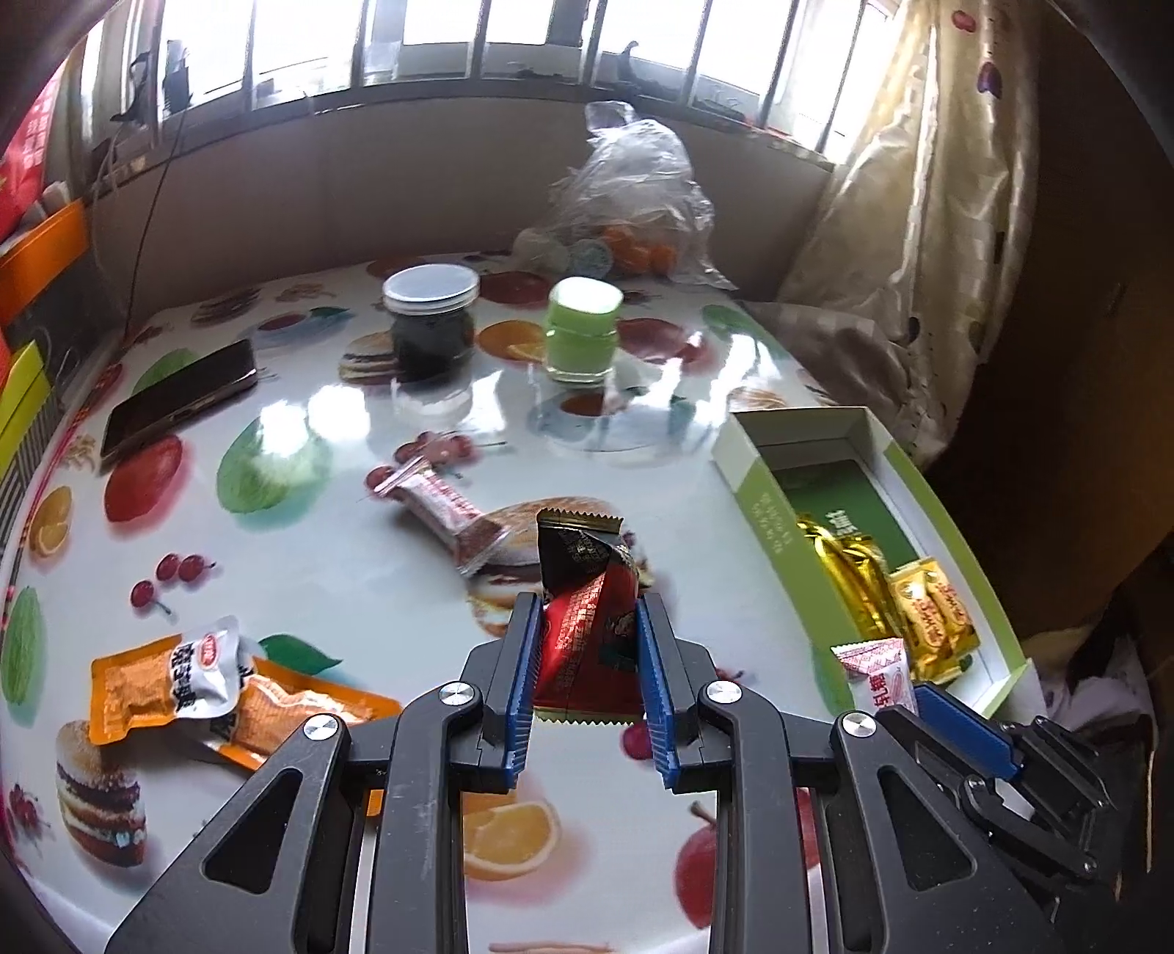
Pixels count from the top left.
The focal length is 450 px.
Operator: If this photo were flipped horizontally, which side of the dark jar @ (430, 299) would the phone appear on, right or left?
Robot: Right.
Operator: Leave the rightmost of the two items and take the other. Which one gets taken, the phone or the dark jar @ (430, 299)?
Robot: The phone.
